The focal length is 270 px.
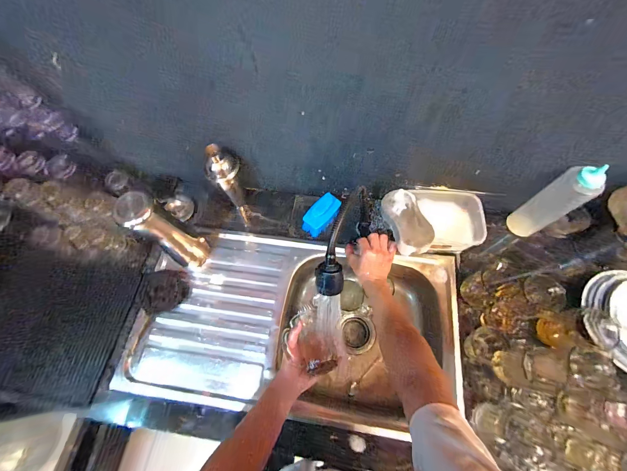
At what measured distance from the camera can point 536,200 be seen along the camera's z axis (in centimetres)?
62.2

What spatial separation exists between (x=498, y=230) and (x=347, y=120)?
1.636 feet

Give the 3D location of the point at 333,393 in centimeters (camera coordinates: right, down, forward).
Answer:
(4.8, 38.6, 66.4)

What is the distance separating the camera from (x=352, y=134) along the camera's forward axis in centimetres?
69.9

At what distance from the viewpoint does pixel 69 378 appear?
2.866 feet

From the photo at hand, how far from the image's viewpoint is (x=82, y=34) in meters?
0.570

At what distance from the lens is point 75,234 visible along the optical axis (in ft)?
2.035

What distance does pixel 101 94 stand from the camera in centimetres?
64.8

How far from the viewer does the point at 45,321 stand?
2.629 feet

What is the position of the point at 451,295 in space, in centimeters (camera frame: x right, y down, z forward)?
(32.5, 14.1, 64.0)

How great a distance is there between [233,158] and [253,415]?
536mm

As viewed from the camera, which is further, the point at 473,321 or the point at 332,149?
the point at 332,149

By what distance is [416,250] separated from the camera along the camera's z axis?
579mm

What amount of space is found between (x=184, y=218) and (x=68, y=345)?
0.593m

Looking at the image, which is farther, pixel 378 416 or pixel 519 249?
pixel 519 249

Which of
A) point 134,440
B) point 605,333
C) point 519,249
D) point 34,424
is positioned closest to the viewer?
point 605,333

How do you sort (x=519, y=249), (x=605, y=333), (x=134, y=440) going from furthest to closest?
(x=134, y=440), (x=519, y=249), (x=605, y=333)

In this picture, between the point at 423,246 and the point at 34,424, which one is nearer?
the point at 423,246

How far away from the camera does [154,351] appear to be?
61.8 centimetres

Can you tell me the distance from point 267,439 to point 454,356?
0.415 metres

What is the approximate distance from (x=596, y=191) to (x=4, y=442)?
62.76 inches

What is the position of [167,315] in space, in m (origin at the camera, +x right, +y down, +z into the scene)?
(-0.346, 0.189, 0.645)

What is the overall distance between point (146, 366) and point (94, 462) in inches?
34.45
